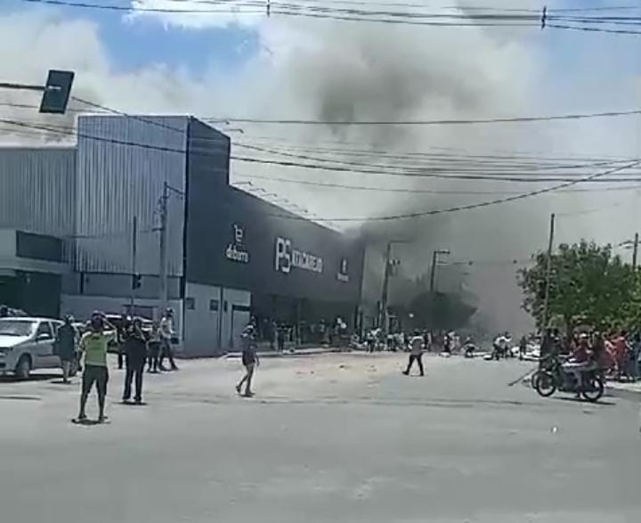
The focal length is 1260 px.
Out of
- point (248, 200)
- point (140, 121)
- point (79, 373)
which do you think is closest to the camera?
point (79, 373)

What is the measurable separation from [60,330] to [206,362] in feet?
59.5

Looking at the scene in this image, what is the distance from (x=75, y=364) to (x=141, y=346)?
25.5 ft

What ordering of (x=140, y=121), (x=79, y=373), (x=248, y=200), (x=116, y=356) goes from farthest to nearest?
(x=248, y=200)
(x=140, y=121)
(x=116, y=356)
(x=79, y=373)

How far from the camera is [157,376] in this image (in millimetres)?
33906

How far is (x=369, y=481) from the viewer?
12086 mm

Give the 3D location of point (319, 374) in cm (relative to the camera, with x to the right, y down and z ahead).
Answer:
(-4, 336, 3738)

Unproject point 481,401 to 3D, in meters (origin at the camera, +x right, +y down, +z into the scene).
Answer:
(3.35, 2.91, 26.20)

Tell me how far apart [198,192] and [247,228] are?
9371 mm

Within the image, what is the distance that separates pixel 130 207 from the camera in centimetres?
5725

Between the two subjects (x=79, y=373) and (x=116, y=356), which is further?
(x=116, y=356)

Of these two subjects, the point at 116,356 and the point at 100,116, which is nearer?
the point at 116,356

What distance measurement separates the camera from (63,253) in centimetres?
5784

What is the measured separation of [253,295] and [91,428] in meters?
53.9

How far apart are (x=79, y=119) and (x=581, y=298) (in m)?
24.1

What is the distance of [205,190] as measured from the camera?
59.0 meters

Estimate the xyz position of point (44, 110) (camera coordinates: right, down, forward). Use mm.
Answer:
(-4308, -2352, 19672)

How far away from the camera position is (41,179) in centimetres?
5922

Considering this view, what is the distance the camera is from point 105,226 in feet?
190

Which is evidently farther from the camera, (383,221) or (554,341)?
(383,221)

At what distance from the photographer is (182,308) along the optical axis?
56.9 meters

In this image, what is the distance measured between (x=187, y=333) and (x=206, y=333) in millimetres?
3768

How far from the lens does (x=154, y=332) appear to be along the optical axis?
37844 mm
